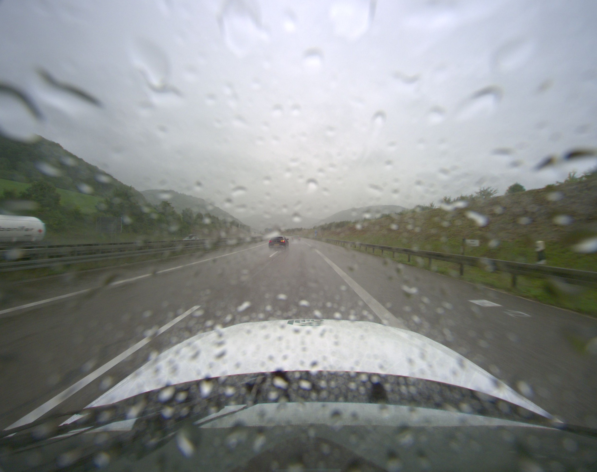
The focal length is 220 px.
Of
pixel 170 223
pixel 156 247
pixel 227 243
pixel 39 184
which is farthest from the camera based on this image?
pixel 170 223

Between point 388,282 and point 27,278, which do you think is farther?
point 27,278

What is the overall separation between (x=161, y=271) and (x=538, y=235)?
1734 centimetres

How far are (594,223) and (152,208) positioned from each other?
78.9 m

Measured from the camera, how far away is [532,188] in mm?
15691

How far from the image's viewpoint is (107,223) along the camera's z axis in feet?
121

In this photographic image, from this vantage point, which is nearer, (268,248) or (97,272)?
(97,272)

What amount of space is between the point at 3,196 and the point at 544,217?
5344cm

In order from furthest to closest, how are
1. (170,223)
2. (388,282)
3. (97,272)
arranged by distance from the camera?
1. (170,223)
2. (97,272)
3. (388,282)

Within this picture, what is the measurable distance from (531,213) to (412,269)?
378 inches

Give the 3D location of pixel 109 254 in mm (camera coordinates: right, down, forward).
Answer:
(-10114, 998, 11698)

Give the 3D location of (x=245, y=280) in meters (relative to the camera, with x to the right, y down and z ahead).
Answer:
(-1.95, 1.53, 7.62)

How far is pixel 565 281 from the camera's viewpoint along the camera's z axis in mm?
4775

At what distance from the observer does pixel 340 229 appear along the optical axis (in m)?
71.9

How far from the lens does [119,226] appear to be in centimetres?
3699

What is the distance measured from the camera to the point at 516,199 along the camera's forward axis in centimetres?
1555

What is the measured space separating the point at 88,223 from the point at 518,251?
56.0 m

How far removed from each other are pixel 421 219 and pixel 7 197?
5170 cm

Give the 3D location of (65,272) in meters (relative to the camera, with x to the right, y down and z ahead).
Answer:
(-10.27, 1.60, 9.66)

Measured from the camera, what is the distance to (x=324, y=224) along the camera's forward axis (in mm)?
76646

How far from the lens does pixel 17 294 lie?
7.98 meters

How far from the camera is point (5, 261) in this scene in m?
8.96
